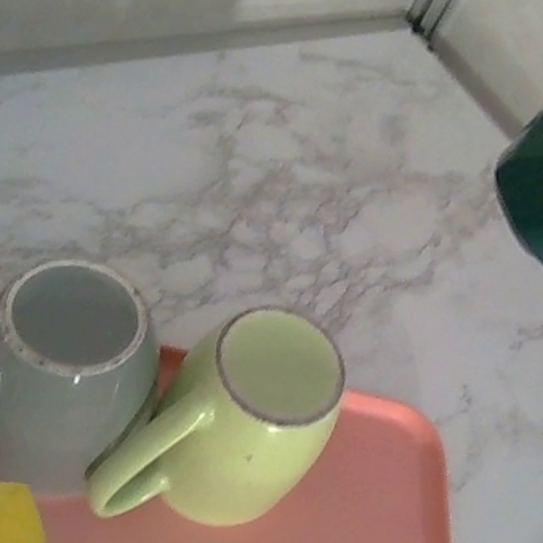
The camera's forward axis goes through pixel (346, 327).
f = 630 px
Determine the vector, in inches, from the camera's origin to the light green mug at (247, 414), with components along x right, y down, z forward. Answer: (-1.5, 1.3, 9.6)
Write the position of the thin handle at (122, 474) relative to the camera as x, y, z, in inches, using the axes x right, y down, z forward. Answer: (-3.6, 2.4, 10.1)
